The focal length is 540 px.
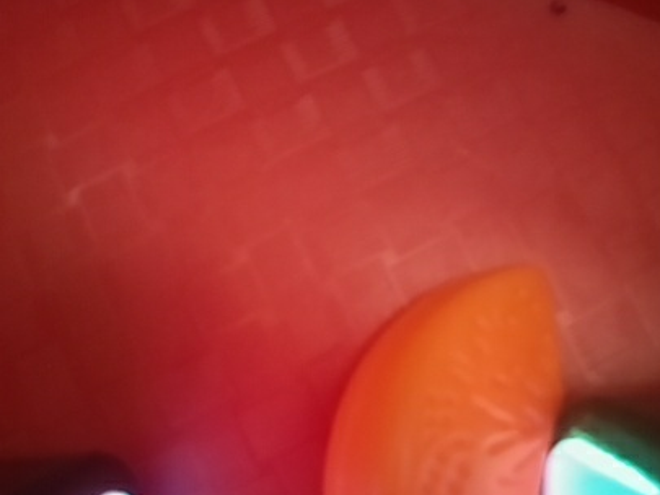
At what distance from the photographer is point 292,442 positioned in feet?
0.20

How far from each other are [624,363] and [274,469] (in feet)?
0.15

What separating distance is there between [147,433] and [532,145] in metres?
0.06

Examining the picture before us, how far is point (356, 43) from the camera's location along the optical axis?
0.236 ft

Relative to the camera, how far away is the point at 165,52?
7.1 cm

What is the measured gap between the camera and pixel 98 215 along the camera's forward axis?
0.219 ft

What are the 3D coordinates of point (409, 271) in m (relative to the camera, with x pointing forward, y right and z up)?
(0.066, 0.010, -0.003)

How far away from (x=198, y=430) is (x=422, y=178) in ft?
0.14

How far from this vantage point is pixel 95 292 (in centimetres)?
6.5

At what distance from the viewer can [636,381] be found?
64 millimetres

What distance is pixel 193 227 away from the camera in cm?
6.7

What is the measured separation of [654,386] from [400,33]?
56 mm

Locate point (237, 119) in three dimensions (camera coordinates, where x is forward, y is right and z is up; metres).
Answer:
(0.069, -0.012, 0.016)

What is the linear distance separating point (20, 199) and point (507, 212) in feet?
0.20

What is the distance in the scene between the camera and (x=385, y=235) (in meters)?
0.07

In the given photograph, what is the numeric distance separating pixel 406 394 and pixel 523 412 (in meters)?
0.01

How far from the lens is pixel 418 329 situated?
0.200ft

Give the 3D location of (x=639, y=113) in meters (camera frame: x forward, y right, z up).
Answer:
(0.070, 0.041, 0.018)
